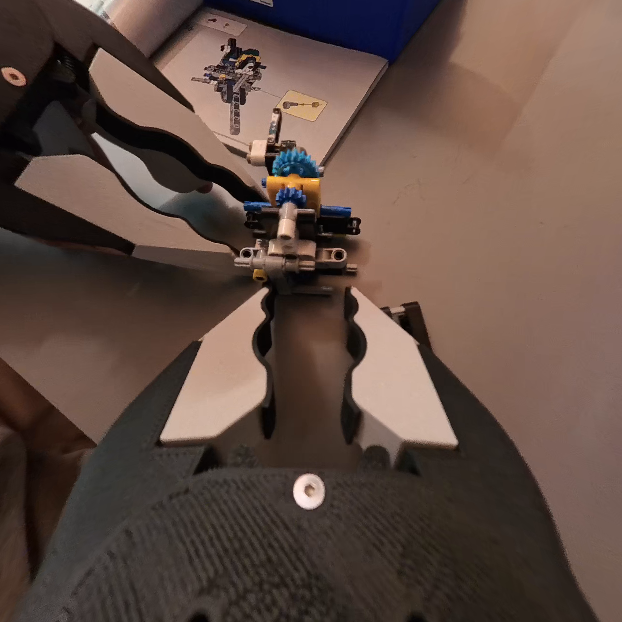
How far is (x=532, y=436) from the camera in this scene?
131mm

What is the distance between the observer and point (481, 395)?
0.454 ft

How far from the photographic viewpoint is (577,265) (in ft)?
0.507

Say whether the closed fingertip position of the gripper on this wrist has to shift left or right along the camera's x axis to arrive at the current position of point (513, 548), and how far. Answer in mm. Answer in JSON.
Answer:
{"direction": "right", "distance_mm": 35}

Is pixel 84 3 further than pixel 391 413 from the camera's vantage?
Yes

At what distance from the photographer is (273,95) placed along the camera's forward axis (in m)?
0.206

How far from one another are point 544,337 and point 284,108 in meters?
0.234

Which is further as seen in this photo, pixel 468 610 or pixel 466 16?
pixel 466 16

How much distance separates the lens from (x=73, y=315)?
0.166m

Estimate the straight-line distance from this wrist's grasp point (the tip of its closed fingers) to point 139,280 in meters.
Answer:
0.113

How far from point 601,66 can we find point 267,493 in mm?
345

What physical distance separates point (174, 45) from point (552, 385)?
38.1cm

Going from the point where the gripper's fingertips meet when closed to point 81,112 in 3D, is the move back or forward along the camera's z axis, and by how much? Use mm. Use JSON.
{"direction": "back", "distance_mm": 28}

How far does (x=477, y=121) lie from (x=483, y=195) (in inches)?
2.50

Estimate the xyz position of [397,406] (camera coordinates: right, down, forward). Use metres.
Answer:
(0.023, 0.026, 0.071)

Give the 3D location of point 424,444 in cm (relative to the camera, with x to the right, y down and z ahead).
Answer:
(2.7, 3.2, 6.2)

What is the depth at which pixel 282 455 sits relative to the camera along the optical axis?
136 mm

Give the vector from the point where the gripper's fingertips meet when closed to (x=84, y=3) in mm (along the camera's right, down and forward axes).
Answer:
(-211, -271, 90)

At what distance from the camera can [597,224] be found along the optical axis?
16.1cm

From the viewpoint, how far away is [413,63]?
0.688ft

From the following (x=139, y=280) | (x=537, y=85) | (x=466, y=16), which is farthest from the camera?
(x=466, y=16)

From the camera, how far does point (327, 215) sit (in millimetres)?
138

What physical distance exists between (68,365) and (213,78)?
241 mm

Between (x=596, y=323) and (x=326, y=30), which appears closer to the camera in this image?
(x=596, y=323)

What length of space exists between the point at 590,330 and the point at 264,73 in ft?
0.949

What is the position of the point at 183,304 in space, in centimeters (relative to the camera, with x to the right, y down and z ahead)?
(-8.0, -0.4, 16.4)

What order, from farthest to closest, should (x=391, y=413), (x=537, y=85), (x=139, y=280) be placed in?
1. (x=537, y=85)
2. (x=139, y=280)
3. (x=391, y=413)
